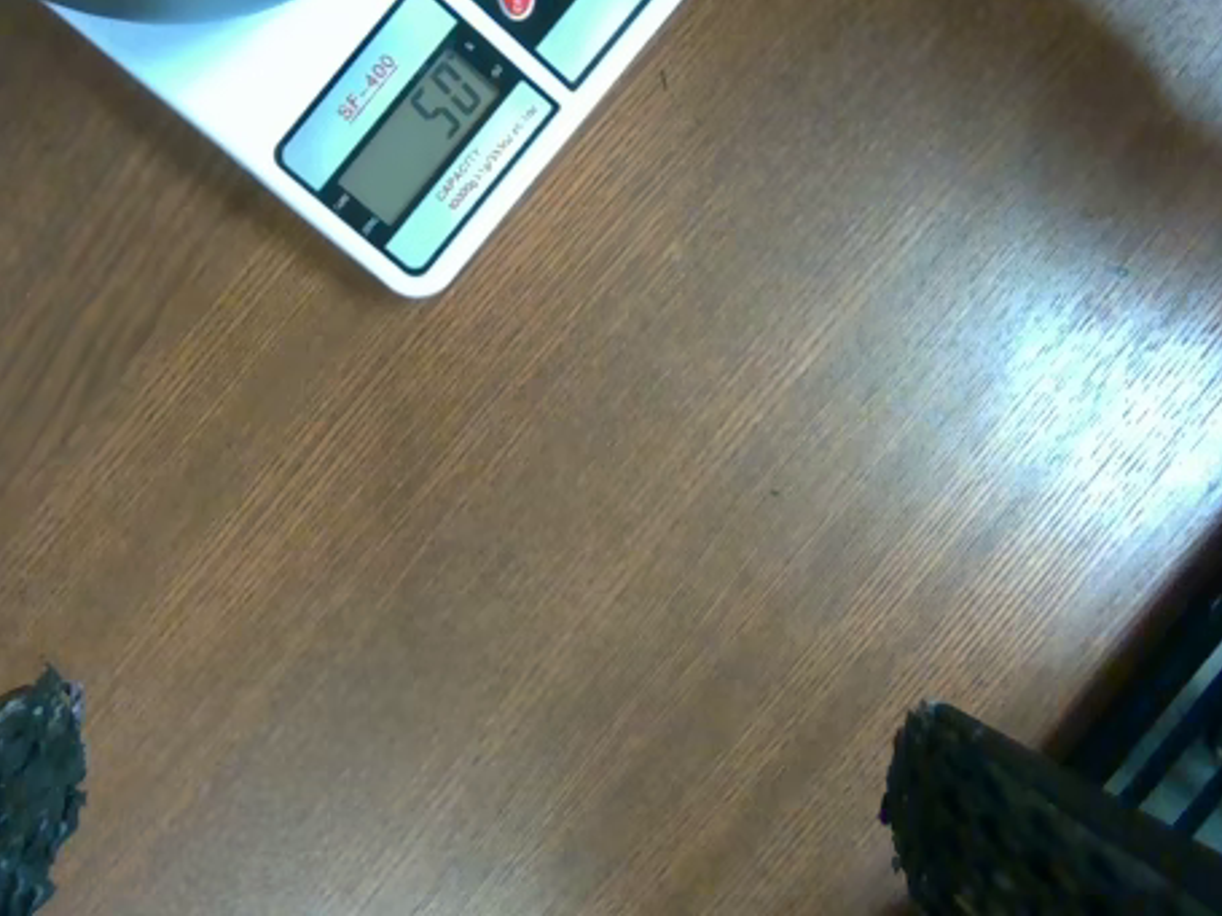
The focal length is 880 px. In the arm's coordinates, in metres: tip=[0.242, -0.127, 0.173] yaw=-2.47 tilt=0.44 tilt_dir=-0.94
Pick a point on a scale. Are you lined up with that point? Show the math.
Scale: pixel (396, 95)
Spot straight below the gripper: (487, 532)
Error right in the picture ≈ -0.028 m
Error up in the picture ≈ 0.131 m
Picture right, in the arm's axes = (cos(yaw), sin(yaw)) = (cos(-2.47), sin(-2.47)) = (-0.783, -0.622)
Picture up, in the arm's axes = (-sin(yaw), cos(yaw)) = (0.622, -0.783)
Move = error right · picture right + error up · picture up = -0.028 · (-0.783, -0.622) + 0.131 · (0.622, -0.783) = (0.103, -0.085) m
New position = tip + move = (0.242, -0.127) + (0.103, -0.085) = (0.345, -0.212) m
Distance to move = √(0.103² + (-0.085)²) = 0.134 m
Lined up (within 0.02 m)? 0.134 ≥ 0.02, so no
